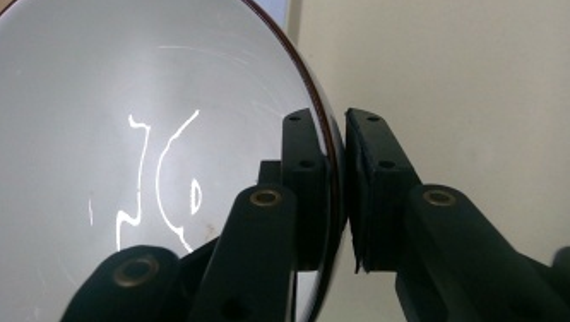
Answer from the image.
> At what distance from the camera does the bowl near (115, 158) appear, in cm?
16.7 centimeters.
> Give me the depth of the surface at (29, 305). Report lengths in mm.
153 millimeters.
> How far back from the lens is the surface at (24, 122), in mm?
154 millimeters.
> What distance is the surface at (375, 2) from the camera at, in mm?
256 millimeters.
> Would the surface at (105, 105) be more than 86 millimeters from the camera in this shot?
Yes.
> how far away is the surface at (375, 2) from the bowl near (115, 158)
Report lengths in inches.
7.8 inches.
